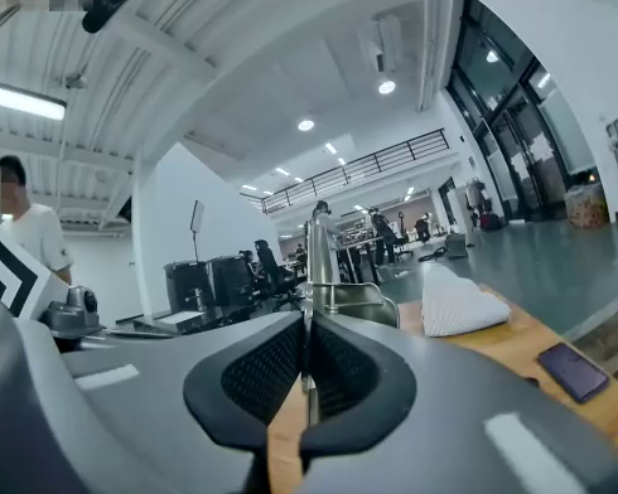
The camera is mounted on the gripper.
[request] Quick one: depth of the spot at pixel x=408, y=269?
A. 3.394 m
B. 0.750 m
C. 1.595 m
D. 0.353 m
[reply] A. 3.394 m
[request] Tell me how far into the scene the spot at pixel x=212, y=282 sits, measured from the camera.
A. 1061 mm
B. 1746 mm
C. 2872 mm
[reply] C. 2872 mm
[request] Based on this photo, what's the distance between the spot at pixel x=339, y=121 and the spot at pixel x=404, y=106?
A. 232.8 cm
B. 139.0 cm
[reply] A. 232.8 cm
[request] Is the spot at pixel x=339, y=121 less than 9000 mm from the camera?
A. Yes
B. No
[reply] A. Yes
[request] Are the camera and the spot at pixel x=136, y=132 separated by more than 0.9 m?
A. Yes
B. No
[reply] A. Yes
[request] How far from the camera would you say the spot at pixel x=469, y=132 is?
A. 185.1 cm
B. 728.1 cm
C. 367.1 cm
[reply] C. 367.1 cm
